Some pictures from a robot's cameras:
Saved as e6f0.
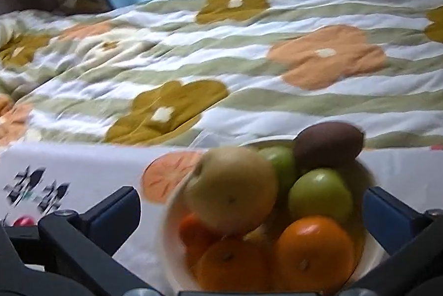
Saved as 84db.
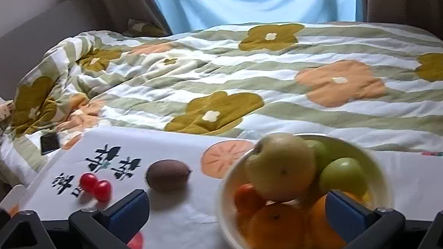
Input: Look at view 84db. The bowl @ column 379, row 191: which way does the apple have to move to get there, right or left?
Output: right
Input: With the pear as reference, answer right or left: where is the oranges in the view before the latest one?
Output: right
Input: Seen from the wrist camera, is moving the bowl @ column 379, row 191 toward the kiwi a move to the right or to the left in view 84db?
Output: left
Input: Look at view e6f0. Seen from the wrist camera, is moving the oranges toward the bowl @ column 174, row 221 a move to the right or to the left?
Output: left
